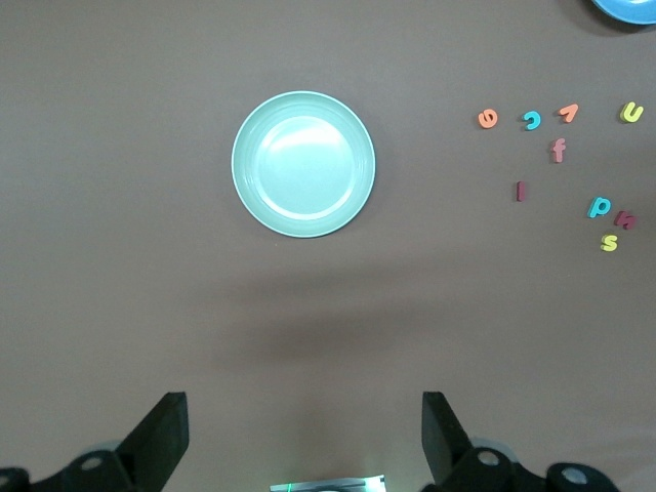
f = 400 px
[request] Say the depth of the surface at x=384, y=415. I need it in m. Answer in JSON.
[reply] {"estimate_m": 0.640}
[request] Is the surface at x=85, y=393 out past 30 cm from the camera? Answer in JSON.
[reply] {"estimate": true}
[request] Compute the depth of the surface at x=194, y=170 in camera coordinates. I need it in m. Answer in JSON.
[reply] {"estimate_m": 0.566}
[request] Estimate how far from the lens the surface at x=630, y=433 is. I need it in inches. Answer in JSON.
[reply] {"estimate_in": 25.7}
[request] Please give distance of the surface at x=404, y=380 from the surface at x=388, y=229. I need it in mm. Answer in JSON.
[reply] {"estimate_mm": 244}
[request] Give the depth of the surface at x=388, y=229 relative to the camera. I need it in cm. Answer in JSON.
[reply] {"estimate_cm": 58.6}
